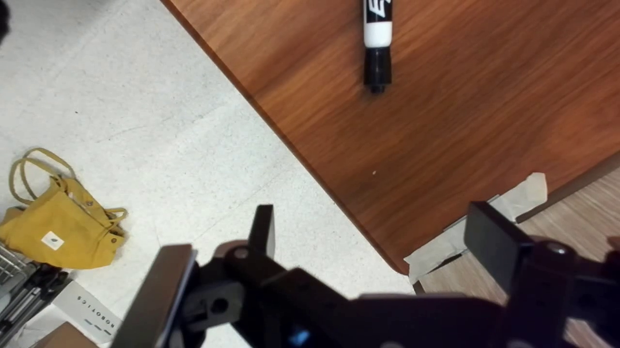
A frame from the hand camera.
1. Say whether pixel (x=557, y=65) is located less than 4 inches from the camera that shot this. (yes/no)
no
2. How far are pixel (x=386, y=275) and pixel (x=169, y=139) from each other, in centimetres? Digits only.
83.2
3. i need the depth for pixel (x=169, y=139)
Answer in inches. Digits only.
40.8
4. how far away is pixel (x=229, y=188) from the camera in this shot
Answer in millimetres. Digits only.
1089
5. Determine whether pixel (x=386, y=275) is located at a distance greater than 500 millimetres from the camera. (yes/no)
yes
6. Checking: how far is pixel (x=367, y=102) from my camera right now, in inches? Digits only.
9.4
